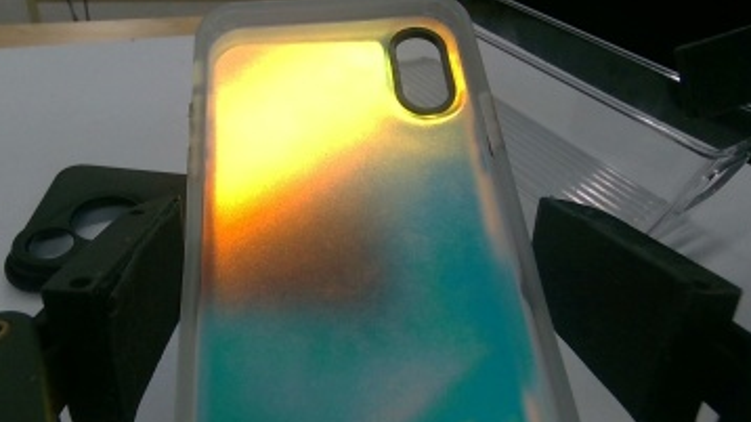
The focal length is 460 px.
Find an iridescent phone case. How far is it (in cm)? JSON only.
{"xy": [370, 360], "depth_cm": 7.8}
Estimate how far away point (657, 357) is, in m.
0.07
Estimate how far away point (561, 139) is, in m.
0.35
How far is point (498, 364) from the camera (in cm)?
7.8
